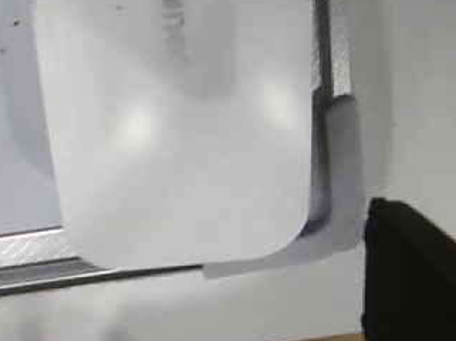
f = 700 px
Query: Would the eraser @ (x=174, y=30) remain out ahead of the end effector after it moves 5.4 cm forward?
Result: No
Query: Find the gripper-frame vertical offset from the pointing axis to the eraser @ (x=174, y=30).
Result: 2.6 cm up
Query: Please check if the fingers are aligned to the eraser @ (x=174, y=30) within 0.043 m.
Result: Yes
